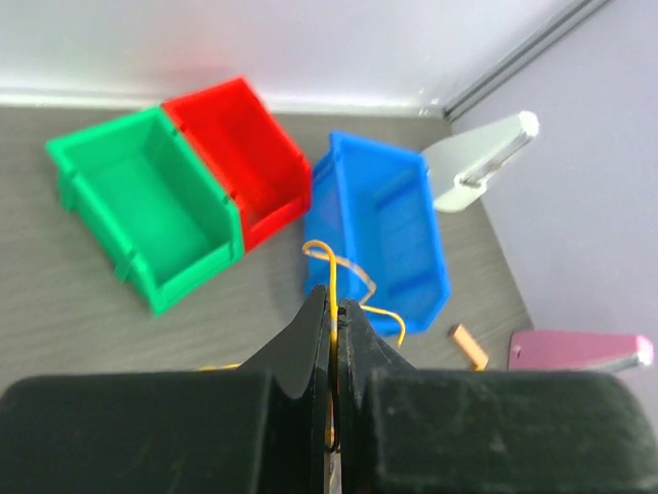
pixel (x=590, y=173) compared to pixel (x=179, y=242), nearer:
Pixel (x=179, y=242).
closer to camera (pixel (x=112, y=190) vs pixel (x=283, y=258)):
Pixel (x=112, y=190).
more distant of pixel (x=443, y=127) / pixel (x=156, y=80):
Pixel (x=443, y=127).
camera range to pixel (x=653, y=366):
69.7 cm.
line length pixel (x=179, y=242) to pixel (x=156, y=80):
20.6 cm.
